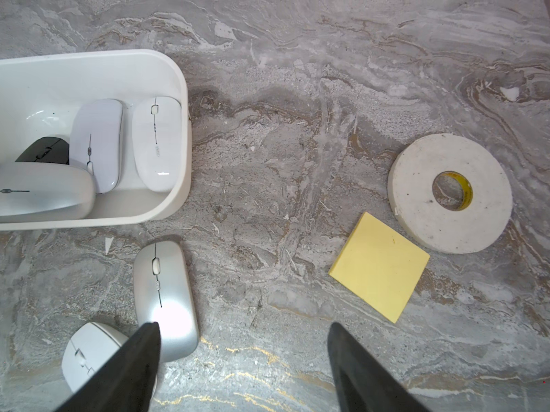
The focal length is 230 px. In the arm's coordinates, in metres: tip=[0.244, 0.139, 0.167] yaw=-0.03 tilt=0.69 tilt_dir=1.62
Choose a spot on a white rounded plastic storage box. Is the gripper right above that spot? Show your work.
White rounded plastic storage box: at (15, 100)
Going straight down, the gripper lands at: (255, 289)
Offset right in the image ≈ -0.277 m
Offset up in the image ≈ 0.198 m
Image right, in the arm's axes = (cos(yaw), sin(yaw)) = (cos(-0.03), sin(-0.03)) = (1.000, -0.030)
Image up, in the arm's axes = (-sin(yaw), cos(yaw)) = (0.030, 1.000)
Move = offset right × image right + offset up × image up = -0.277 × (1.000, -0.030) + 0.198 × (0.030, 1.000) = (-0.271, 0.206) m
Goal = tip + move = (0.244, 0.139) + (-0.271, 0.206) = (-0.027, 0.345) m
Length of the move = √((-0.271)² + 0.206²) = 0.340 m
Lined up (within 0.02 m)? 0.340 ≥ 0.02, so no
